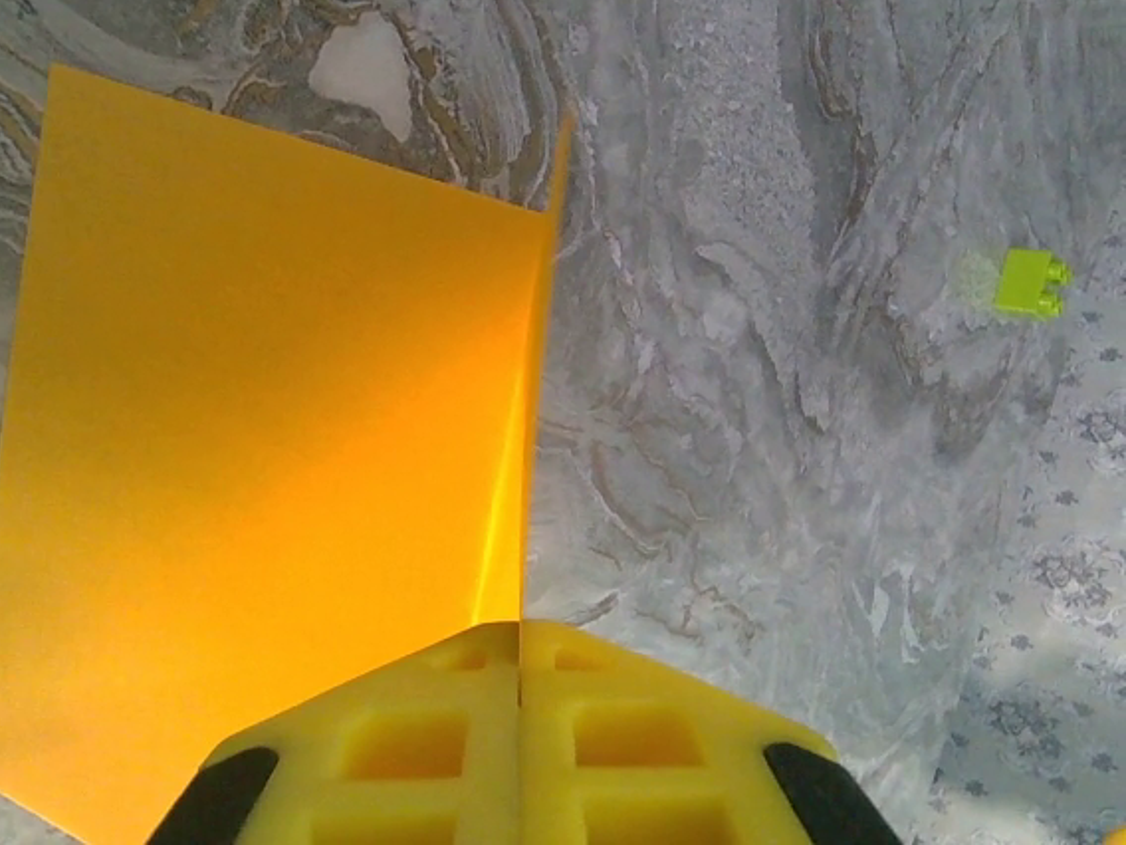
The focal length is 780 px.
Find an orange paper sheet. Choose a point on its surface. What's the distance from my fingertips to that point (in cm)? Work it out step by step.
Where the fingertips would meet: pixel (512, 662), depth ≈ 9.3 cm
Orange paper sheet: pixel (268, 419), depth ≈ 12.7 cm
Ahead = object depth - fingertip depth = 12.7 - 9.3 = 3.4 cm
Right of the fingertips ≈ -3.9 cm
Down from the fingertips ≈ -2.7 cm
Straight-line distance = √(ahead² + right² + down²) = √(3.4² + (-3.9)² + (-2.7)²) = 5.8 cm
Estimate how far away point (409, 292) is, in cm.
13.9
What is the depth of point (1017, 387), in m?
0.472
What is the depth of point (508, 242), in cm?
15.2
